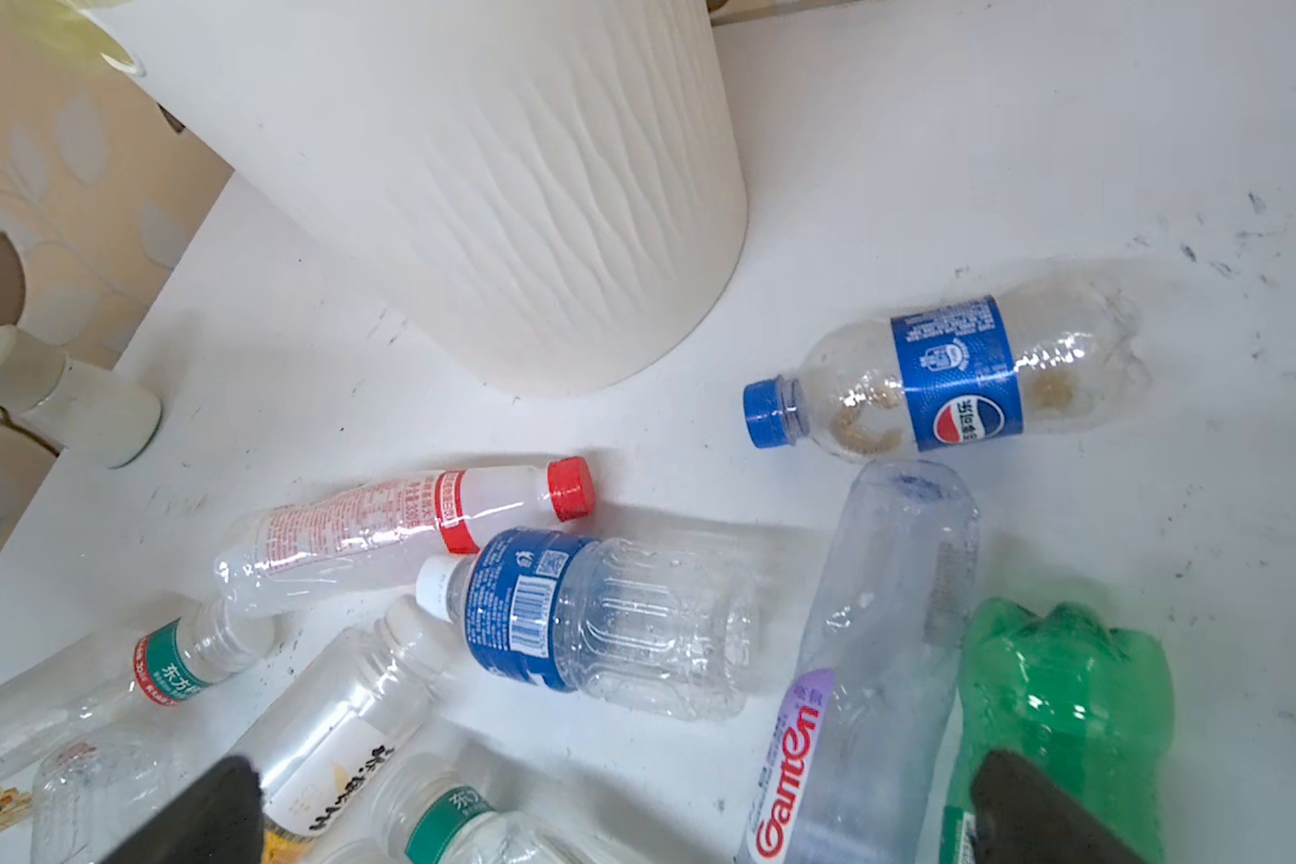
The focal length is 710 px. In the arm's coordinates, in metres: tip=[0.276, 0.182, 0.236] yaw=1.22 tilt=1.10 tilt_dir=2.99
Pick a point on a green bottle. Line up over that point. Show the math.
Green bottle: at (1065, 684)
Going straight down, the gripper lands at: (812, 862)
Error right in the picture ~ 0.086 m
Error up in the picture ~ 0.042 m
Picture right, in the arm's axes = (cos(yaw), sin(yaw)) = (cos(1.22), sin(1.22)) = (0.344, 0.939)
Picture up, in the arm's axes = (-sin(yaw), cos(yaw)) = (-0.939, 0.344)
Move = error right * picture right + error up * picture up = 0.086 * (0.344, 0.939) + 0.042 * (-0.939, 0.344) = (-0.010, 0.095) m
Goal = tip + move = (0.276, 0.182) + (-0.010, 0.095) = (0.266, 0.277) m
Distance to move = sqrt((-0.010)**2 + 0.095**2) = 0.096 m
Lined up to begin with (within 0.02 m)? 0.096 >= 0.02, so no
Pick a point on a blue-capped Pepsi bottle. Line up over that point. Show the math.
Blue-capped Pepsi bottle: at (1022, 361)
Going straight down, the gripper lands at: (812, 862)
Error right in the picture ~ 0.107 m
Error up in the picture ~ 0.154 m
Picture right, in the arm's axes = (cos(yaw), sin(yaw)) = (cos(1.22), sin(1.22)) = (0.344, 0.939)
Picture up, in the arm's axes = (-sin(yaw), cos(yaw)) = (-0.939, 0.344)
Move = error right * picture right + error up * picture up = 0.107 * (0.344, 0.939) + 0.154 * (-0.939, 0.344) = (-0.108, 0.153) m
Goal = tip + move = (0.276, 0.182) + (-0.108, 0.153) = (0.168, 0.335) m
Distance to move = sqrt((-0.108)**2 + 0.153**2) = 0.187 m
Lined up to begin with (within 0.02 m)? 0.187 >= 0.02, so no
